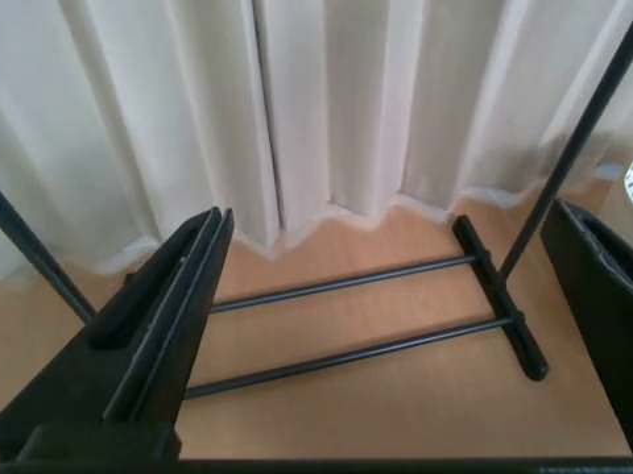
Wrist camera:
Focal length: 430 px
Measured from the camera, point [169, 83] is 71.0 cm away.
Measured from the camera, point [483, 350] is 85.0 cm away.
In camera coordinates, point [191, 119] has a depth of 77.7 cm.
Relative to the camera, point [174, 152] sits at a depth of 78.7 cm.
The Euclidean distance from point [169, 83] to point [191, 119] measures 7.9 cm.
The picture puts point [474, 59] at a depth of 75.8 cm.
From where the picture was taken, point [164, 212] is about 84.5 cm away.
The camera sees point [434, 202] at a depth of 106.7 cm.
